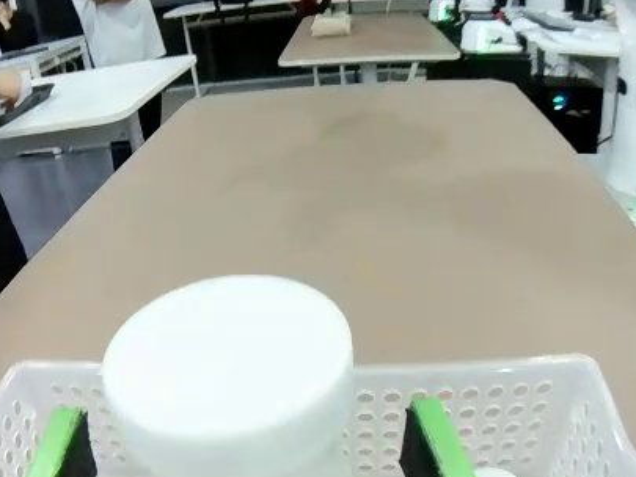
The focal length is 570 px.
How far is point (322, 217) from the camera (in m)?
0.53
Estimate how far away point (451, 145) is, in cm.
66.5
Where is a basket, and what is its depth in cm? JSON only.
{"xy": [539, 418], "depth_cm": 23.7}
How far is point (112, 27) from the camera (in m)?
2.26
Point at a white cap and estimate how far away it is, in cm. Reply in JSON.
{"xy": [228, 375], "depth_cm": 10.9}
